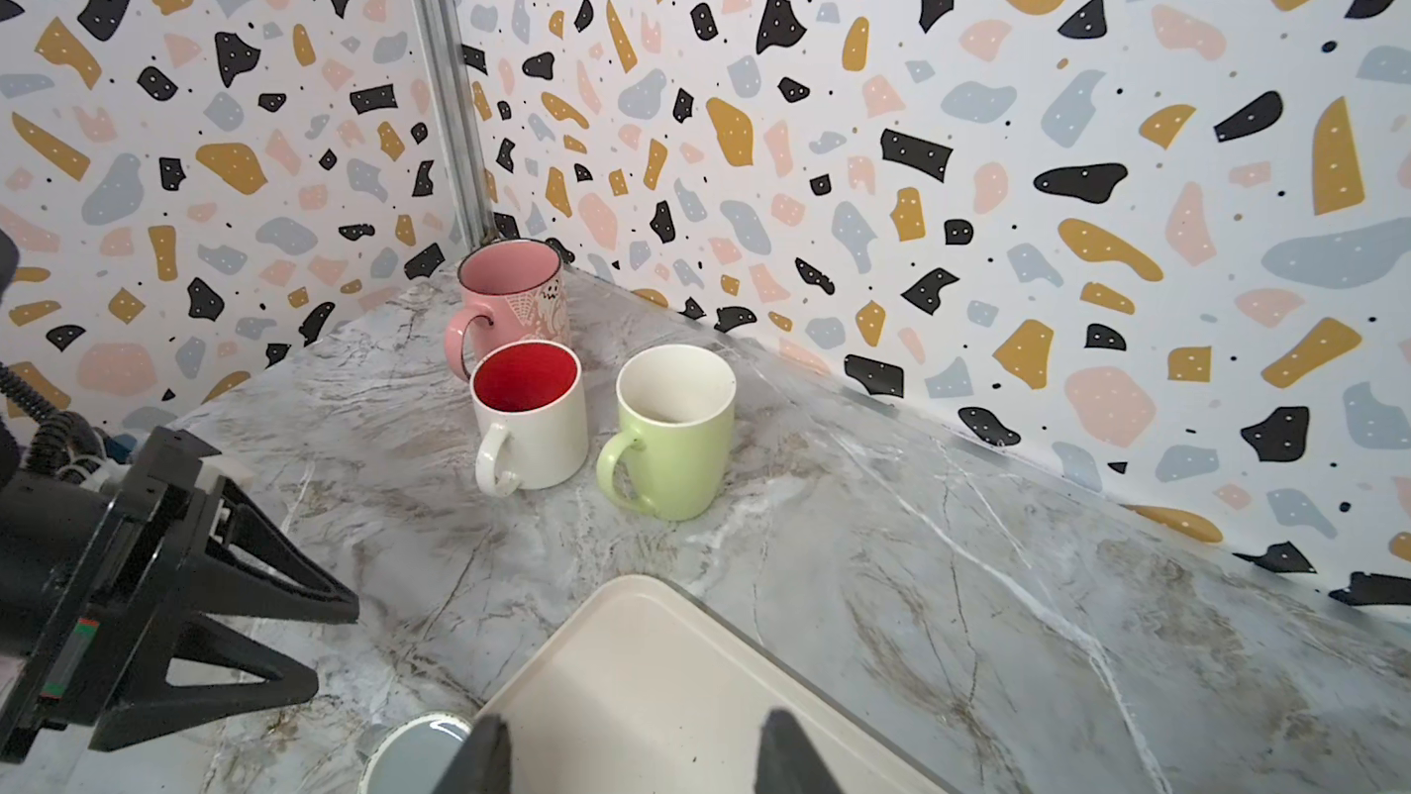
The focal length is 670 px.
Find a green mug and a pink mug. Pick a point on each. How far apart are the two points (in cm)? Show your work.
Green mug: pixel (672, 440), depth ≈ 43.4 cm
Pink mug: pixel (514, 270), depth ≈ 58.2 cm
Difference across the image ≈ 17.9 cm
Depth difference = 58.2 − 43.4 = 14.8 cm
Distance = √(difference across the image² + depth difference²) = √(17.9² + 14.8²) = 23.2 cm
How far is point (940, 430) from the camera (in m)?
0.57
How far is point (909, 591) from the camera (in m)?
0.45
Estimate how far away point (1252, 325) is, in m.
0.42
